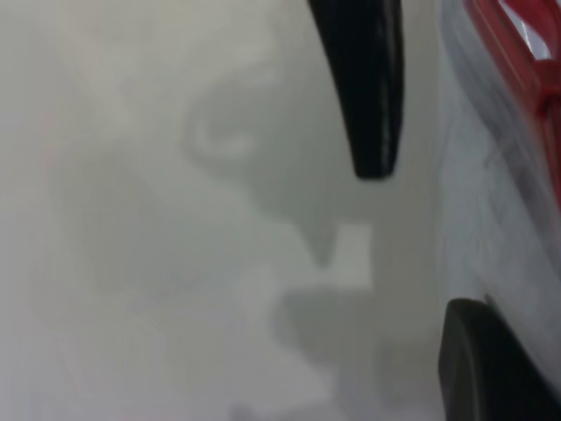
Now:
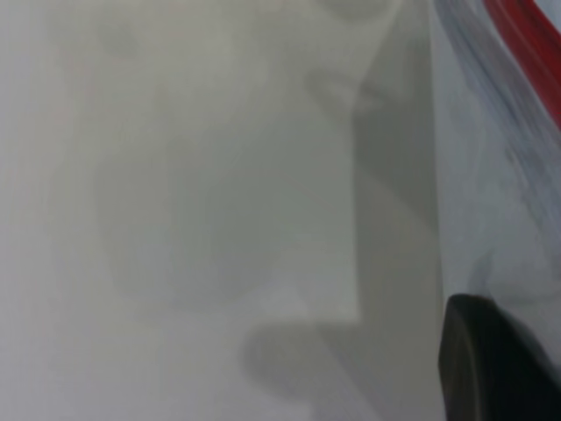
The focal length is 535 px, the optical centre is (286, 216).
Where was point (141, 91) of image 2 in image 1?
[96, 135]
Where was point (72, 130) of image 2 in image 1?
[31, 185]
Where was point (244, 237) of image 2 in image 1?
[221, 271]
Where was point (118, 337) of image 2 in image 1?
[109, 393]
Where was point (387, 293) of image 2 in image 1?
[375, 309]
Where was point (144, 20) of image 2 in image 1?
[88, 60]
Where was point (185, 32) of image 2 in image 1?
[132, 67]
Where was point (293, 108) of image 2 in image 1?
[253, 130]
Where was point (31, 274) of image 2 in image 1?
[11, 340]
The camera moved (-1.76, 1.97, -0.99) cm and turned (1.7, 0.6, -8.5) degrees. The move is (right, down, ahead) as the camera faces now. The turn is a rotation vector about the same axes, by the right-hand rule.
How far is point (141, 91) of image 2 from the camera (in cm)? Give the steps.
Same point in image 1: (96, 135)
Lens distortion: small
Without the rotation = (96, 135) rotated by (-1.7, -0.6, 8.5) degrees = (104, 123)
Parallax in x = 104 − 141 = -37 px
Pixels from centre = 104 − 286 = -182 px
Depth = (focal length × move right − pixels from centre × move ahead) ÷ parallax = (535 × (-1.76) − (-182) × (-0.99)) ÷ (-37) = (-941.6 − 180.18) ÷ (-37) = -1121.78 ÷ (-37) = 30.3 cm
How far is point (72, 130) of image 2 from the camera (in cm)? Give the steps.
Same point in image 1: (31, 185)
Lens distortion: small
Without the rotation = (31, 185) rotated by (-1.7, -0.6, 8.5) degrees = (31, 163)
Parallax in x = 31 − 72 = -41 px
Pixels from centre = 31 − 286 = -255 px
Depth = (focal length × move right − pixels from centre × move ahead) ÷ parallax = (535 × (-1.76) − (-255) × (-0.99)) ÷ (-41) = (-941.6 − 252.45) ÷ (-41) = -1194.05 ÷ (-41) = 29.1 cm
